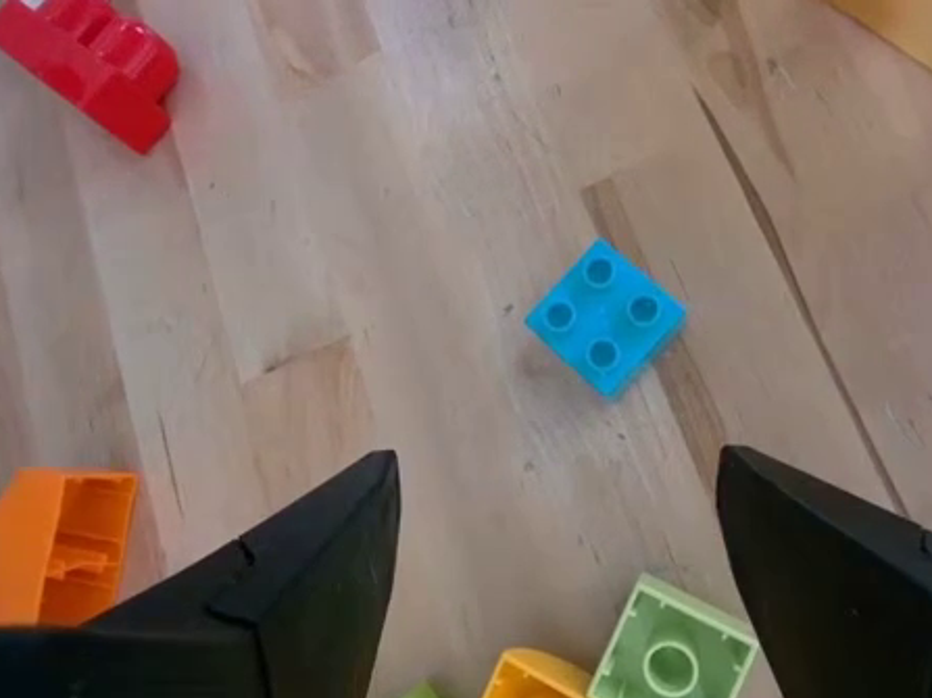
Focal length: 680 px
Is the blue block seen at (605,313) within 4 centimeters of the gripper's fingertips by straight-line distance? Nope
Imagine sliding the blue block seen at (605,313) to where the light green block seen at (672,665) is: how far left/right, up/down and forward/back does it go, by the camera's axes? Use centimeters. 1.4 right, then 8.9 down, then 1.6 back
